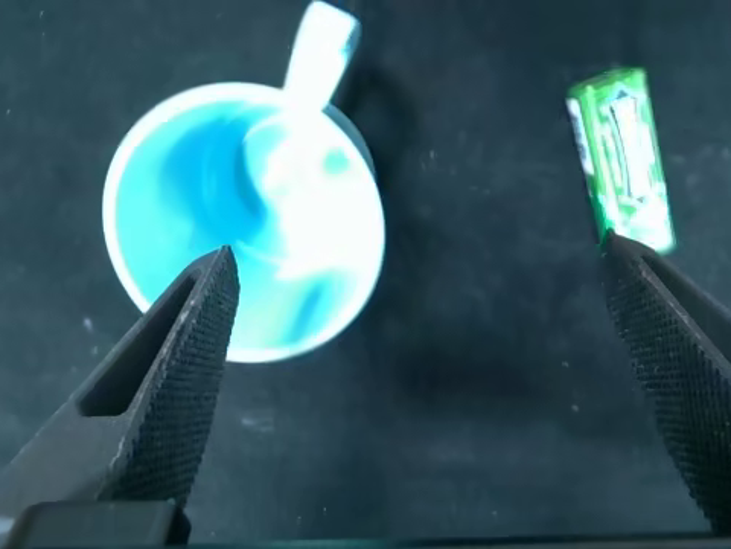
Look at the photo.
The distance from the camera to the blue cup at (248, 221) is 23.2cm.
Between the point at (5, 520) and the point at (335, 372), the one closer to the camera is the point at (5, 520).
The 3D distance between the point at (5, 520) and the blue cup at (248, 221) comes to 17.8cm.
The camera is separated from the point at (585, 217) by 23.4cm.
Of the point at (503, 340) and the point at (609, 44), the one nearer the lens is the point at (609, 44).
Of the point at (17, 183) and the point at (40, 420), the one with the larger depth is the point at (40, 420).
